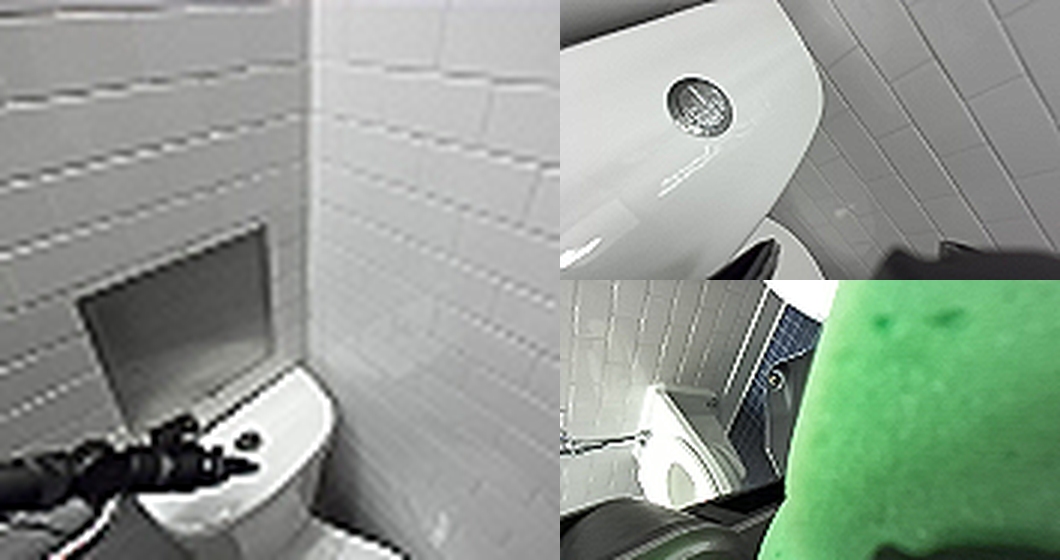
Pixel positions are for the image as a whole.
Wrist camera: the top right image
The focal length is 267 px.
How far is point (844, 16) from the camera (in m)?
0.389
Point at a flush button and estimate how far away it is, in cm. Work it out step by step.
Pixel: (698, 105)
Edge pixels: (668, 107), (731, 107)
Size in the image = 731 - 668 = 63 px
Actual size ≈ 5.4 cm
Distance from the camera = focal length * actual size / size in the image = 267 * 5.4 / 63 = 22.9 cm
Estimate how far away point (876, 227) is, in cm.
58.4
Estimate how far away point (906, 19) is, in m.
0.356
